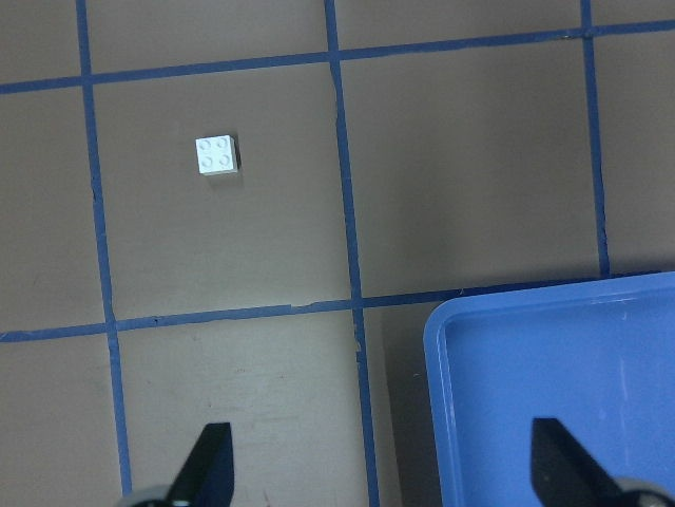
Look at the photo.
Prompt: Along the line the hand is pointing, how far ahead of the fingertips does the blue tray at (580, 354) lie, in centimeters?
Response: about 30.6 centimeters

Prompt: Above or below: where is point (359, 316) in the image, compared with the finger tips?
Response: above

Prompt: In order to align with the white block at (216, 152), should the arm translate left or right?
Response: left

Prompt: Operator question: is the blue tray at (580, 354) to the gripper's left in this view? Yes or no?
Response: no

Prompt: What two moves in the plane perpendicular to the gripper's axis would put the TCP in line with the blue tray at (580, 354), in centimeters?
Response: 21.7 centimeters right, 7.3 centimeters down

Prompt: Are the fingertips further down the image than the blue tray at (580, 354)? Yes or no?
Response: yes

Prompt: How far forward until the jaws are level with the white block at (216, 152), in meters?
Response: about 0.307 meters

